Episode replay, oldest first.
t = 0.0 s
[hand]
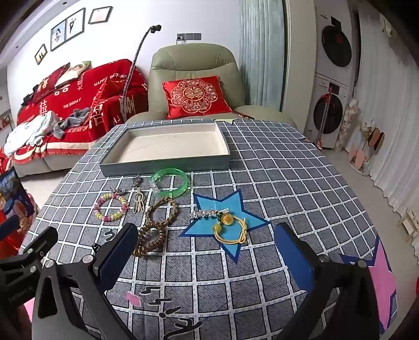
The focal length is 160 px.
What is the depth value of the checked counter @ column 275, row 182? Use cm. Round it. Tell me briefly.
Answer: Roughly 30cm.
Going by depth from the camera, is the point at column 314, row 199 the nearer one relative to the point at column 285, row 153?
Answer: yes
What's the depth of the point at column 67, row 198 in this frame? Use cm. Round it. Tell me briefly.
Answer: 27cm or so.
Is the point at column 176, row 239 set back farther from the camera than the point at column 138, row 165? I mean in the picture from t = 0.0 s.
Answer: no
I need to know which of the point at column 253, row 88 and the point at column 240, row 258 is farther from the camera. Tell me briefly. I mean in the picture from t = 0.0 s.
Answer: It's the point at column 253, row 88.
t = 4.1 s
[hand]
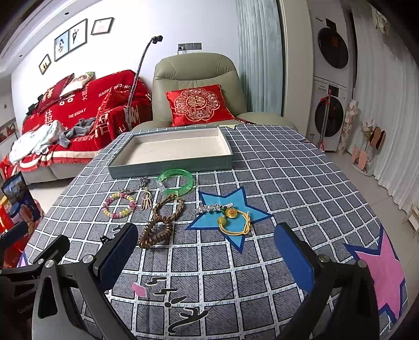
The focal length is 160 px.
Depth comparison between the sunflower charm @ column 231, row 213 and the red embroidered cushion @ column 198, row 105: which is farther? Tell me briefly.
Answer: The red embroidered cushion is further.
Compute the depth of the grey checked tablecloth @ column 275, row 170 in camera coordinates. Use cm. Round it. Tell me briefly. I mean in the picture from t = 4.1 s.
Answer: It's 34cm away.
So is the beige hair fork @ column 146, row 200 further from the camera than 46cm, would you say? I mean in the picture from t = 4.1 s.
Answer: no
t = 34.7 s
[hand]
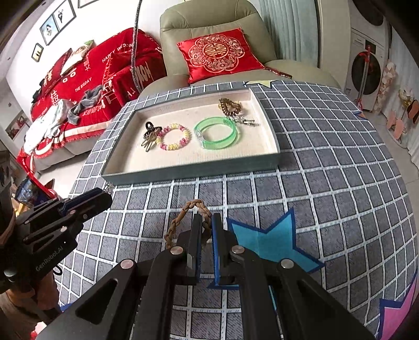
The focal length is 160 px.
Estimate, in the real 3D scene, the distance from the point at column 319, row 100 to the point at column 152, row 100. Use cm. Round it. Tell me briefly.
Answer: Around 49cm.
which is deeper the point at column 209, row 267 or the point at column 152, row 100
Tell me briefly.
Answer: the point at column 152, row 100
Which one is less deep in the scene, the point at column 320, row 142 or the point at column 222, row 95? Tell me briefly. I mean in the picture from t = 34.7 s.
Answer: Should be the point at column 320, row 142.
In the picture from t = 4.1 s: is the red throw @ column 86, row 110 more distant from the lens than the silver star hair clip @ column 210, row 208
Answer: yes
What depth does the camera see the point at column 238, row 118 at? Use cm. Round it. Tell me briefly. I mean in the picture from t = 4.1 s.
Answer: Roughly 97cm.
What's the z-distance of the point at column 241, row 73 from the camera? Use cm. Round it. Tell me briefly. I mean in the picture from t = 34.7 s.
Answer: 66cm from the camera.
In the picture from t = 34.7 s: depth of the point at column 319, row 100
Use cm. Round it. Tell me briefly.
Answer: The depth is 30cm.
